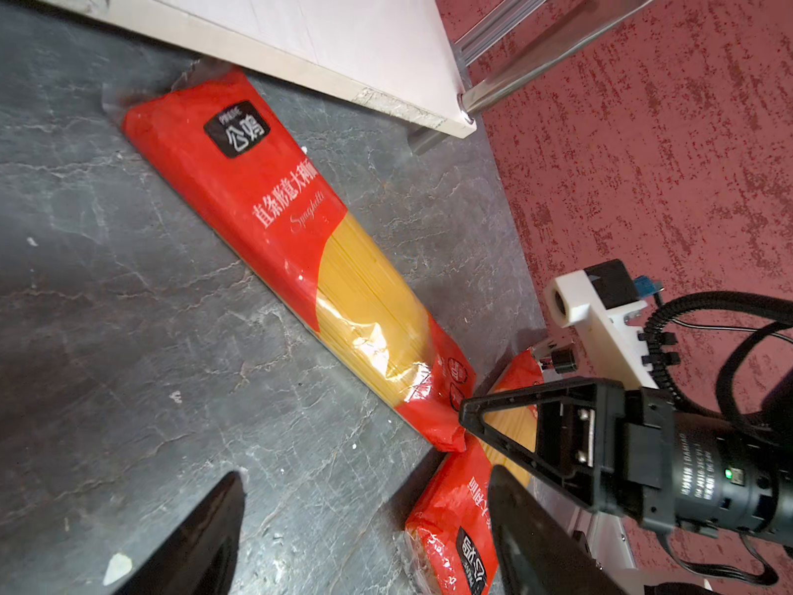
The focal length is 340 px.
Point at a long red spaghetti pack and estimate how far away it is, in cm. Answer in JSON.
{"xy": [209, 133], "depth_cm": 17.0}
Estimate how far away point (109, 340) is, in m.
0.14
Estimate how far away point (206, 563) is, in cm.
7.3
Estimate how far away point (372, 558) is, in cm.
20.7
